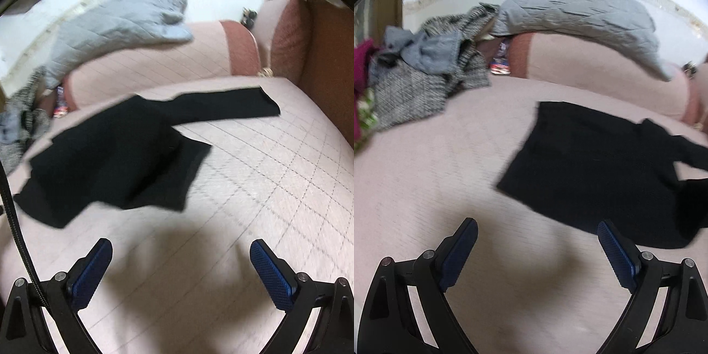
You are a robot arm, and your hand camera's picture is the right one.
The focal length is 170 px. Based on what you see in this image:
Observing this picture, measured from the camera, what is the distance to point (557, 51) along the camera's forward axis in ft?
1.430

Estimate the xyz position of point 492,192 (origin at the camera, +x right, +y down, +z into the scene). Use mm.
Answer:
(-43, 17, 184)

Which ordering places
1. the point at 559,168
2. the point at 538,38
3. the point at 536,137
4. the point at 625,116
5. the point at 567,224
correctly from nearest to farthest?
the point at 567,224 → the point at 559,168 → the point at 536,137 → the point at 625,116 → the point at 538,38

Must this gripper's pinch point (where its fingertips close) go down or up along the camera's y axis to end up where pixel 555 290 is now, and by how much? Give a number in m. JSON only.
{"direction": "down", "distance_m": 0.061}

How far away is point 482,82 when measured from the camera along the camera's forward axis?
0.420 meters

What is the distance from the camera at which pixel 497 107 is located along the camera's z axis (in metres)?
0.321

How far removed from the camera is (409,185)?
0.183 meters

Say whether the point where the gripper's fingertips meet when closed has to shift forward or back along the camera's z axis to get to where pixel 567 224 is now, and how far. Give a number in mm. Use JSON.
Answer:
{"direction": "forward", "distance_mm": 33}

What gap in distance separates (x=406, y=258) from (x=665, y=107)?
0.756m

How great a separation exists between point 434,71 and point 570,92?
35.7 cm

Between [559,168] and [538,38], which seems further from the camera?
[538,38]

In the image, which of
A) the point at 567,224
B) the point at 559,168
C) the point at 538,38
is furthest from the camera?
the point at 538,38

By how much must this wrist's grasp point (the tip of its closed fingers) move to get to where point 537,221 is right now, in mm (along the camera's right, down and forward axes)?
(1, 9, 32)

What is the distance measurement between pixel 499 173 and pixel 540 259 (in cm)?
11.2

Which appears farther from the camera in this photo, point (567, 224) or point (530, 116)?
point (530, 116)

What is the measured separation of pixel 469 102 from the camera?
33.9 centimetres

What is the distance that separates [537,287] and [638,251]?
3.59 inches

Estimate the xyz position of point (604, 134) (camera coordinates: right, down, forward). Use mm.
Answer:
(132, -78, 277)

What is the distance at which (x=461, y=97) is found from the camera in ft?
1.184

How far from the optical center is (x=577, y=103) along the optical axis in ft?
1.183

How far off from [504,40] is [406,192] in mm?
604

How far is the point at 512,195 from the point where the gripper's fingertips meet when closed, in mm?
61

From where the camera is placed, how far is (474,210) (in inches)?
6.61

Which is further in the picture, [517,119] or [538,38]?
[538,38]

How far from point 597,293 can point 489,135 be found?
24.9 cm

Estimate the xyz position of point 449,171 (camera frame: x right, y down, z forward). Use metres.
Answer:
(-0.106, -0.007, 0.201)

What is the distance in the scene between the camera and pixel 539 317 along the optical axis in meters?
0.101
